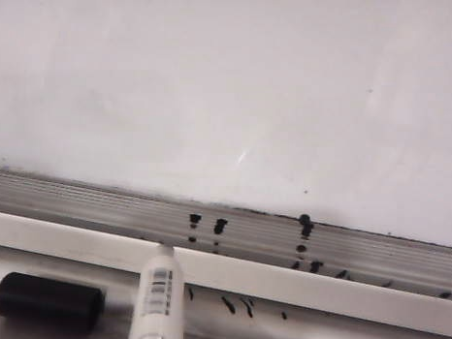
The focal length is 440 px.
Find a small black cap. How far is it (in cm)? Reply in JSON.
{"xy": [27, 295], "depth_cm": 14.6}
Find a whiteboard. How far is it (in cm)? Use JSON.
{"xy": [338, 111], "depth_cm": 12.8}
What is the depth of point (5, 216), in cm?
16.6
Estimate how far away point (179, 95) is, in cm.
13.5
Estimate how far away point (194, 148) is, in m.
0.143
